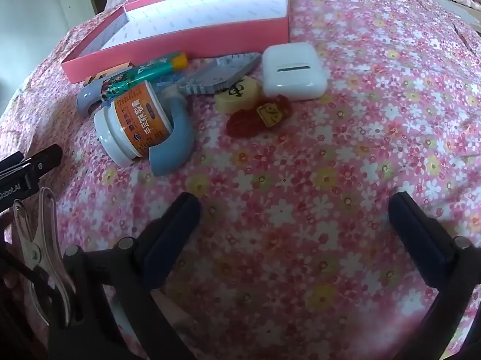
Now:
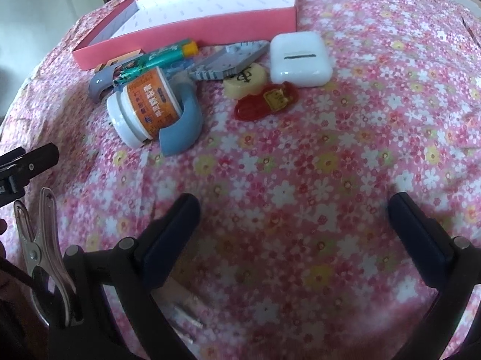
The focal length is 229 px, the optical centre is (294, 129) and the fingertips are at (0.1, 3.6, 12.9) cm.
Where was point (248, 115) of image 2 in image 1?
[241, 131]
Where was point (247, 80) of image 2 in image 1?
[239, 94]
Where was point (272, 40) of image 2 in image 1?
[264, 52]
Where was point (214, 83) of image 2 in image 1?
[205, 97]
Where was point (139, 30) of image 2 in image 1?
[128, 42]
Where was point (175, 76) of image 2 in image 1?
[164, 90]
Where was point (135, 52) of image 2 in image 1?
[124, 65]
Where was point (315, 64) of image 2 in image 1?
[309, 76]
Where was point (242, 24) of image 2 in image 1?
[233, 36]
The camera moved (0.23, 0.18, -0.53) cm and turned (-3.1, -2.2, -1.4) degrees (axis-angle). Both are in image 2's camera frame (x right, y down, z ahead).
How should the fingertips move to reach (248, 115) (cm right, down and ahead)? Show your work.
In image 1: (241, 131)
Lens distortion: small
Without the rotation = (241, 131) rotated by (3.1, 2.2, 1.4) degrees = (250, 117)
Disparity in x = 250 - 248 = 2 px, too small to triangulate
Depth by eye ≈ 13.7 cm
Right of the camera = (x - centre x) · depth / focal length = (248 - 294) · 13.7 / 229 = -2.8 cm
Down from the camera = (y - centre y) · depth / focal length = (115 - 129) · 13.7 / 229 = -0.8 cm
Offset = (right, down, depth) - fingertips = (-2.8, -0.8, 13.7) - (0.1, 3.6, 12.9) = (-2.9, -4.4, 0.8) cm
If I closed now, would that point be between the fingertips? no
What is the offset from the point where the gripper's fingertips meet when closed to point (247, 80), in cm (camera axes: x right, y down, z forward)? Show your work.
In image 1: (239, 94)
Lens distortion: small
Without the rotation = (239, 94) rotated by (3.1, 2.2, 1.4) degrees = (249, 80)
Disparity in x = 249 - 247 = 2 px, too small to triangulate
Depth by eye ≈ 14.8 cm
Right of the camera ≈ -3.2 cm
Down from the camera ≈ -3.2 cm
Offset = (right, down, depth) - fingertips = (-3.2, -3.2, 14.8) - (0.1, 3.6, 12.9) = (-3.3, -6.8, 1.9) cm
If I closed now, would that point be between the fingertips? no
